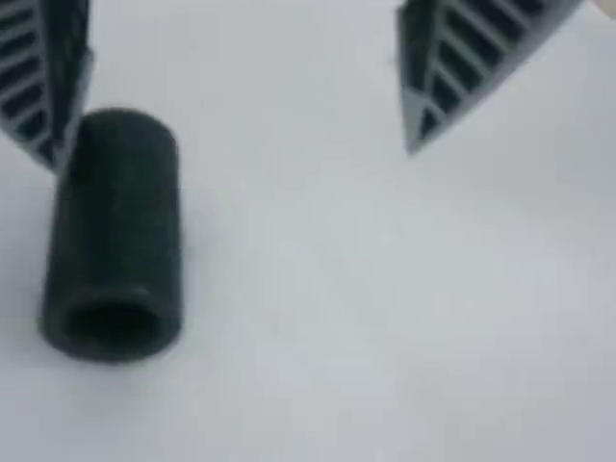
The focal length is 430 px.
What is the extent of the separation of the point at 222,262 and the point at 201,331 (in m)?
0.037

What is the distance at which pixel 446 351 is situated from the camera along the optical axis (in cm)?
20.2

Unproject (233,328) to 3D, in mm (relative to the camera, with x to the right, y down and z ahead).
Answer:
(-42, 48, 213)

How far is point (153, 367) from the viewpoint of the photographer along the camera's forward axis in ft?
0.685

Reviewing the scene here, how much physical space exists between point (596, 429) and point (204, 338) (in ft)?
0.622

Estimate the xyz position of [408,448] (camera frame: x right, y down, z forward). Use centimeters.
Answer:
(4.4, 10.7, 21.5)

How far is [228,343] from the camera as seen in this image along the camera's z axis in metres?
0.213

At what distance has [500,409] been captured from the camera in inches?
7.97

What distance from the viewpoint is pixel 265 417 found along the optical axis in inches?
8.41

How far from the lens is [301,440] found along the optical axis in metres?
0.215

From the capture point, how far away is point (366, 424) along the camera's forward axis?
0.705 ft

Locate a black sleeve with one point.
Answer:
(111, 250)

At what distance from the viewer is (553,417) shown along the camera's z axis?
7.91 inches
